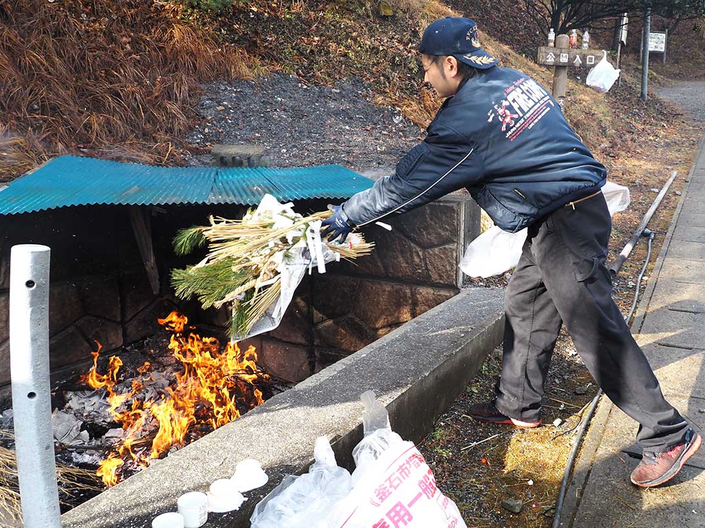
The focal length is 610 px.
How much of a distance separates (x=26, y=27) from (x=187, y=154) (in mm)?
2347

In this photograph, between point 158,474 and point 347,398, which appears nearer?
point 158,474

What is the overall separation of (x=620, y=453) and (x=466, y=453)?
2.46ft

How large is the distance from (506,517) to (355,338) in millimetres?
2047

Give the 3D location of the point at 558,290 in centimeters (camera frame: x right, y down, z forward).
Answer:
(95, 12, 280)

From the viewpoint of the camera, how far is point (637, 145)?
44.6ft

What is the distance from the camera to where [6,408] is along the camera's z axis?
387 centimetres

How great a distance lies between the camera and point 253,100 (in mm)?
7455

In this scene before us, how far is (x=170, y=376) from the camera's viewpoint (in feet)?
14.8

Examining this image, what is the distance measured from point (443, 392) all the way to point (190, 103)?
4.93 m

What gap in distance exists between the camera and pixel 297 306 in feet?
15.3

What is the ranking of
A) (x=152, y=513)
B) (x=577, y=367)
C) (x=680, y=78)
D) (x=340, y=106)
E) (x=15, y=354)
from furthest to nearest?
(x=680, y=78), (x=340, y=106), (x=577, y=367), (x=152, y=513), (x=15, y=354)

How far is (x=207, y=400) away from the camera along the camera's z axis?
4.11 metres

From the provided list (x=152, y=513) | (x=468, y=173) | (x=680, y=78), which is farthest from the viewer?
(x=680, y=78)

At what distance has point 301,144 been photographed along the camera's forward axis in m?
6.45

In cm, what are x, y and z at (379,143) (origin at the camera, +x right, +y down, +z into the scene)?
(31, -139, 699)

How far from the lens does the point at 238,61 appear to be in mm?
7965

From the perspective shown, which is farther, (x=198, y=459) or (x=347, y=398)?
(x=347, y=398)

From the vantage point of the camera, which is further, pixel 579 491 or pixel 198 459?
pixel 579 491

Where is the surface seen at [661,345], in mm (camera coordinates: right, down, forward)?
(2142, 565, 4221)

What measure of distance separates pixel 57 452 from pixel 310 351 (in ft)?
6.10

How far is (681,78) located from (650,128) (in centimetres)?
1615

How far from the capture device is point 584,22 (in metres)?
17.8
